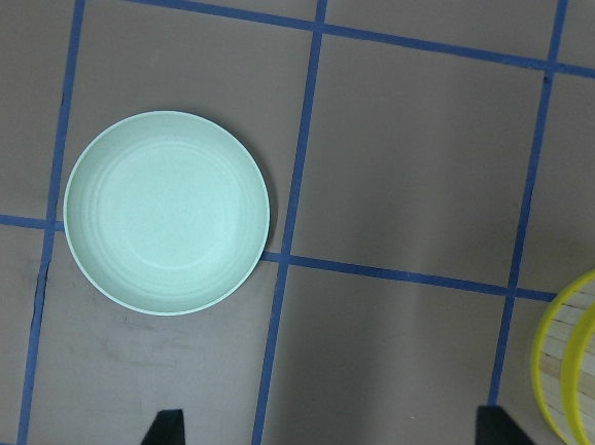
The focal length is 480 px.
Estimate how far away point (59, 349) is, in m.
0.496
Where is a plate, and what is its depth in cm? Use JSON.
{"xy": [167, 200], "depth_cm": 48.8}
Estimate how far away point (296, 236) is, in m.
0.498
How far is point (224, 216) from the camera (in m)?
0.490
